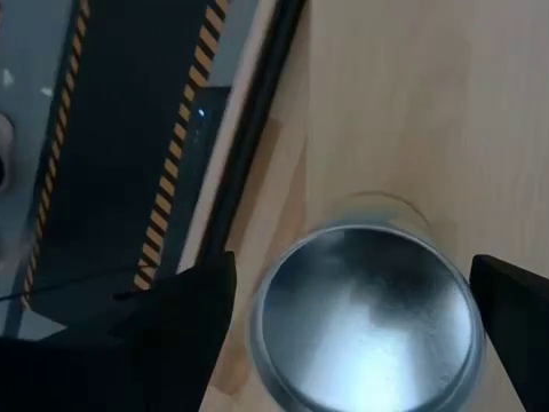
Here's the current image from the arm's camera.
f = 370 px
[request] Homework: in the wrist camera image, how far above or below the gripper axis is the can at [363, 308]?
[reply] 0.3 in down
